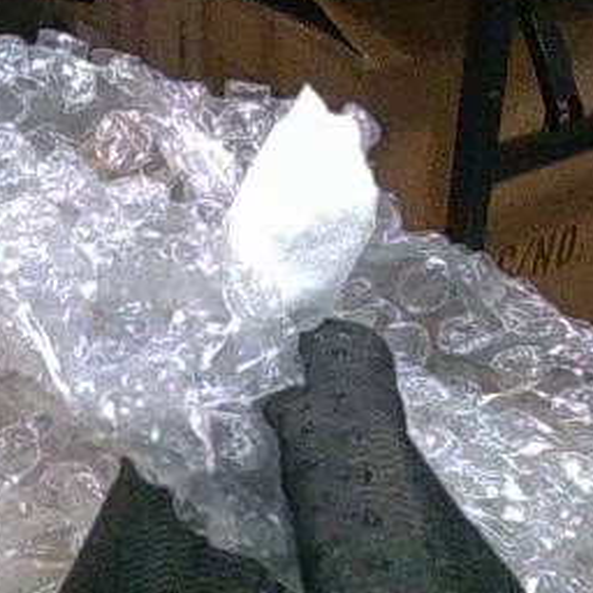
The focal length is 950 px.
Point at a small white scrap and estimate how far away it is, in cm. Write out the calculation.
Position in the image: (304, 200)
Edges: (244, 176), (366, 237)
Apparent span = √((366 - 244)² + (237 - 176)²) = 136 px
Real span ≈ 1.3 cm
Distance from the camera = focal length · real span / apparent span = 950 · 1.3 / 136 = 9.1 cm
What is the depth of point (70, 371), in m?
0.07
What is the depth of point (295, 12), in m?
0.96
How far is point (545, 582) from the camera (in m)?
0.10
